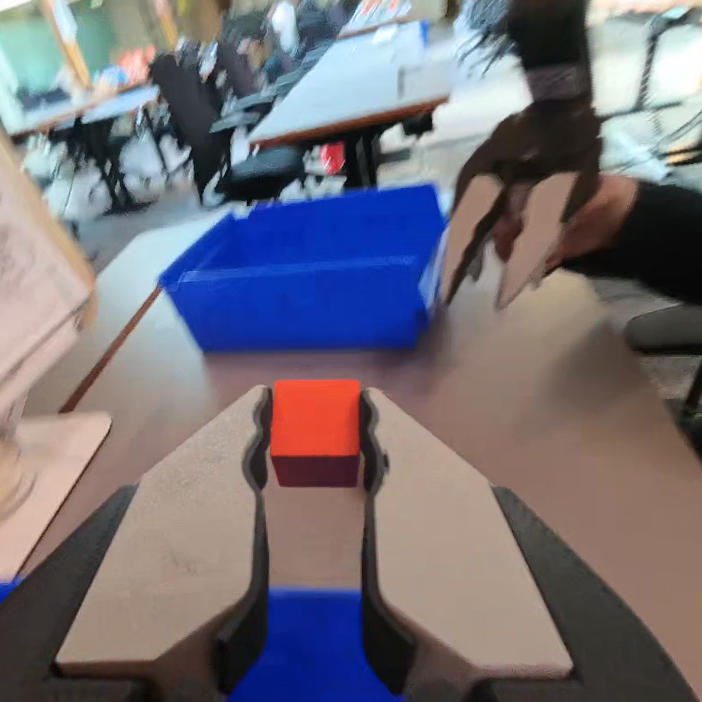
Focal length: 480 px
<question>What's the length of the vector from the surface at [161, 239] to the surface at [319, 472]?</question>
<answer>approx. 0.985 meters</answer>
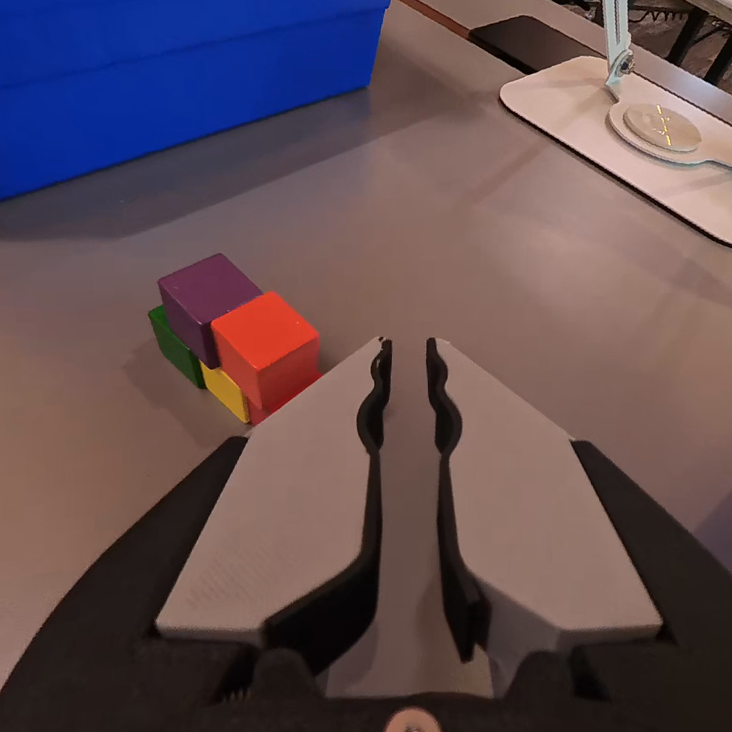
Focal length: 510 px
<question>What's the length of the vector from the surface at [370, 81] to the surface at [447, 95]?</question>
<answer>approx. 0.059 meters</answer>
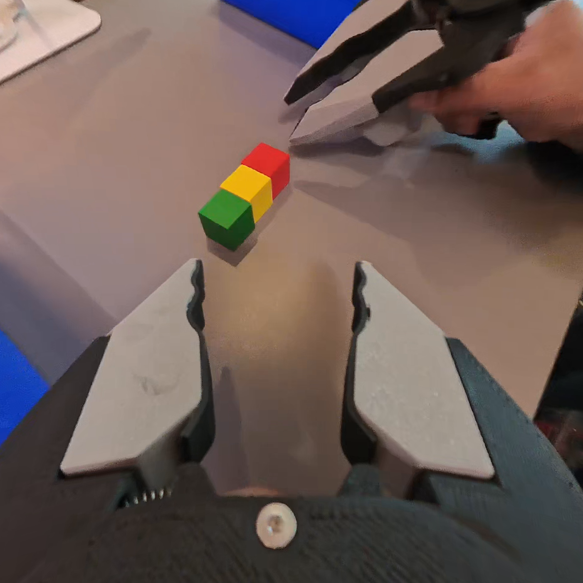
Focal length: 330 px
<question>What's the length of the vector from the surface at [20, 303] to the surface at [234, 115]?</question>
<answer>approx. 0.222 meters</answer>
